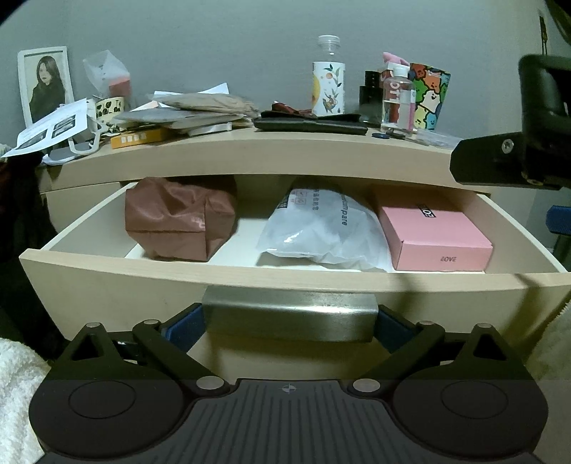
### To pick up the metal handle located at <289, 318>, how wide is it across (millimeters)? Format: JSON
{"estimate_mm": 25}

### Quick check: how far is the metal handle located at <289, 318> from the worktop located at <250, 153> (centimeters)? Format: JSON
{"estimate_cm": 25}

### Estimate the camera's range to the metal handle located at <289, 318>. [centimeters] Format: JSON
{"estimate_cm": 12}

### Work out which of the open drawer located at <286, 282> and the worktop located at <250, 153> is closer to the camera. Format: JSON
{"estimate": "open drawer"}

